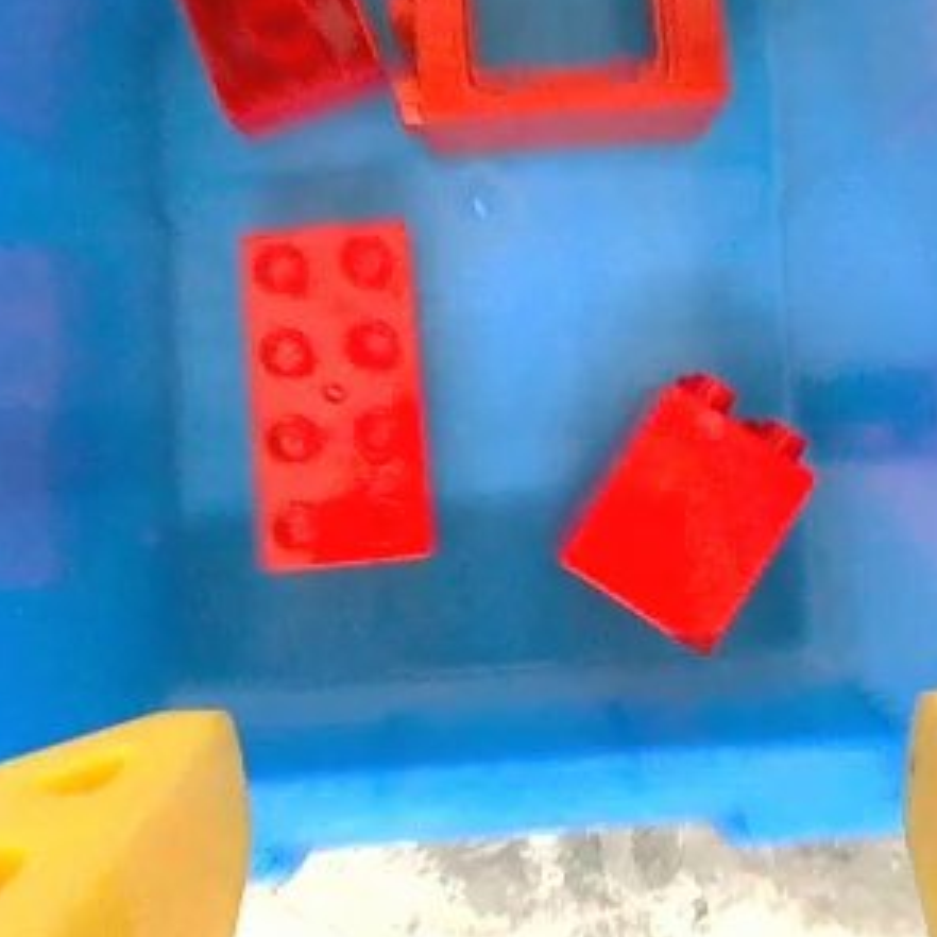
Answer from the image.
1. Putting the small red brick at (x=278, y=20) into the spot the tilted red brick at (x=683, y=511) currently occupies means moving it which way in the image, right or left?
(a) left
(b) right
b
2. Which edge of the image, right or left, should be trimmed inward to remove the tilted red brick at (x=683, y=511) while keeping the small red brick at (x=278, y=20)?
(a) left
(b) right
b
